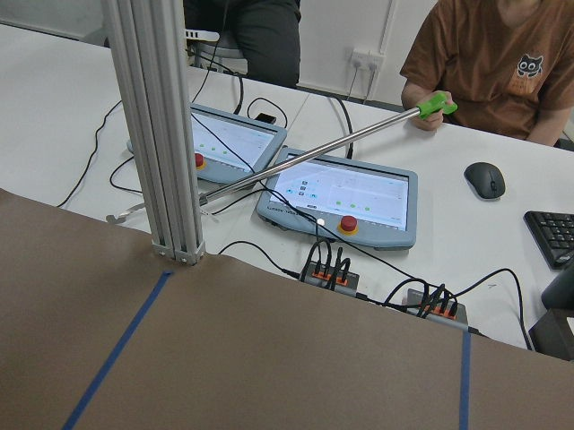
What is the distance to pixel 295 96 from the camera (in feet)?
3.72

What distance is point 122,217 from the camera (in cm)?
76.6

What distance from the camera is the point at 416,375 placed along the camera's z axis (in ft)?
1.61

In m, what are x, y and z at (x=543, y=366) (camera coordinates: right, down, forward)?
(0.316, 0.190, 0.511)

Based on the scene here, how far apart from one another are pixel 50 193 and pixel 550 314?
2.939 feet

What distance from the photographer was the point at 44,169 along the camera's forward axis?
0.85 m

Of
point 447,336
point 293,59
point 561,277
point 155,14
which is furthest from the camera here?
point 293,59

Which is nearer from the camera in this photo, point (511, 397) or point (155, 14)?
point (155, 14)

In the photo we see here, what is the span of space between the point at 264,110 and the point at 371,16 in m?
1.38

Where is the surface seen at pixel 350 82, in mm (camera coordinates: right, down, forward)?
(358, -756, 2392)

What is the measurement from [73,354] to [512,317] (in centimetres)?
65.0

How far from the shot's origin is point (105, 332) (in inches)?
19.76

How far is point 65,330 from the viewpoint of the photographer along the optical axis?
0.50 m

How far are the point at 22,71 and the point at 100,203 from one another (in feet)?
2.02

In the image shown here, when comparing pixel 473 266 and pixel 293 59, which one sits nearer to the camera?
pixel 473 266

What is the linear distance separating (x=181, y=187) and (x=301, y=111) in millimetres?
666

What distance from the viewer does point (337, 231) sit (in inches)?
29.33

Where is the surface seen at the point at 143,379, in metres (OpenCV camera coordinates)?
(-0.162, 0.187, 0.466)

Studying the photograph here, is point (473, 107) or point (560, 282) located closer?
point (560, 282)

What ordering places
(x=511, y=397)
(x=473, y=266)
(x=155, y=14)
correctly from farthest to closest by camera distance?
(x=473, y=266), (x=511, y=397), (x=155, y=14)

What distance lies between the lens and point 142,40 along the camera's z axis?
0.36 meters

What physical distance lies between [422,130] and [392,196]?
32.3 cm

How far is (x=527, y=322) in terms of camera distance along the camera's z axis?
0.68m
